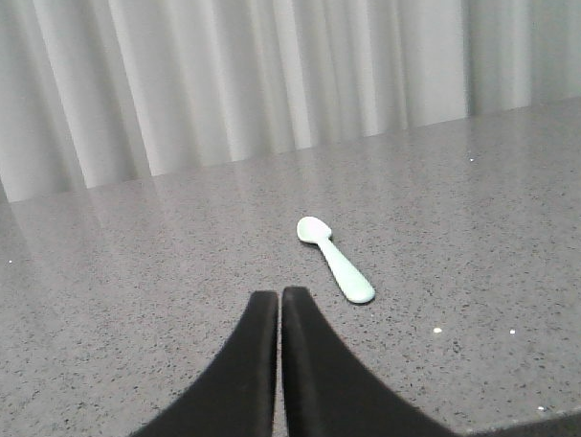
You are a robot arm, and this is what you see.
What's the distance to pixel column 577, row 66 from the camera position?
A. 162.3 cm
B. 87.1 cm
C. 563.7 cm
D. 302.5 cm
B.

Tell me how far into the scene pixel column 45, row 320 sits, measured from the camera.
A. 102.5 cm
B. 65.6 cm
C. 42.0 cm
C.

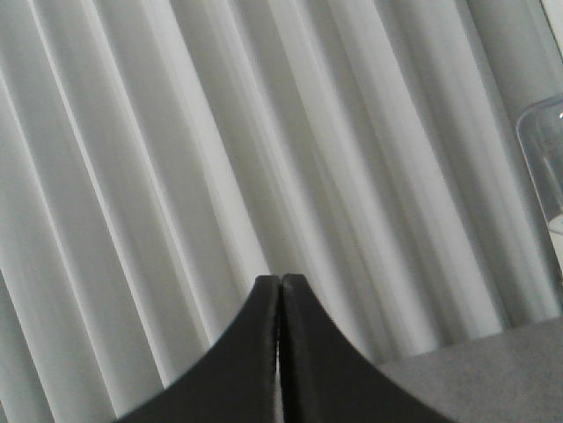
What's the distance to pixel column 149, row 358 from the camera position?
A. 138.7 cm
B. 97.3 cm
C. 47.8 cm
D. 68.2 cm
B.

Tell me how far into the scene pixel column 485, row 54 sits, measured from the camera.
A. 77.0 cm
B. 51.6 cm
A.

